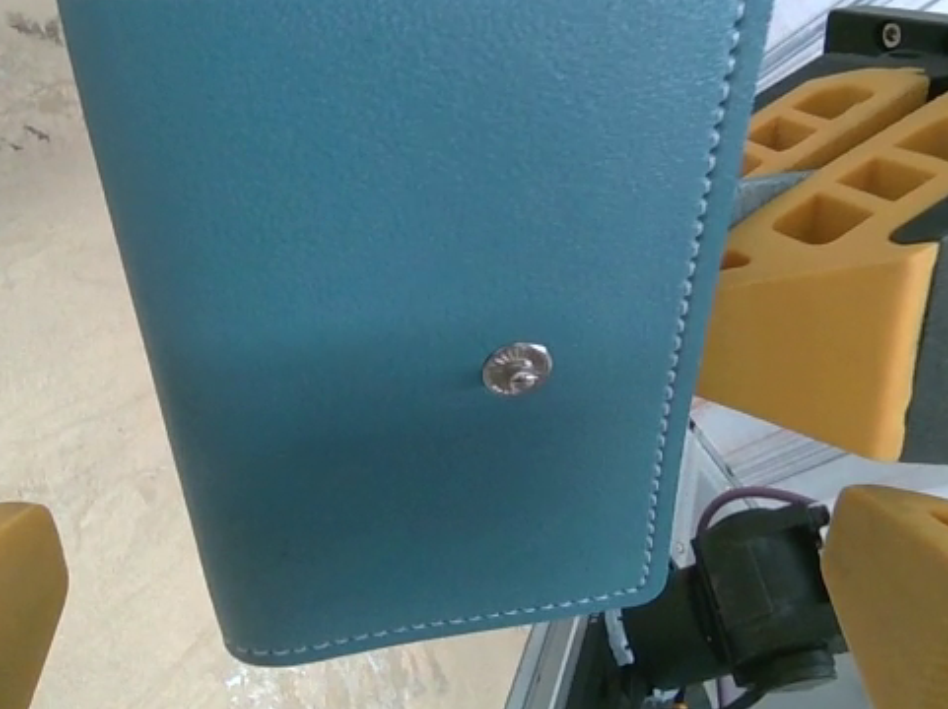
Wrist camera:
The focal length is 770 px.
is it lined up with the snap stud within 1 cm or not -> no
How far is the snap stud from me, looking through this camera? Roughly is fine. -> 9 cm
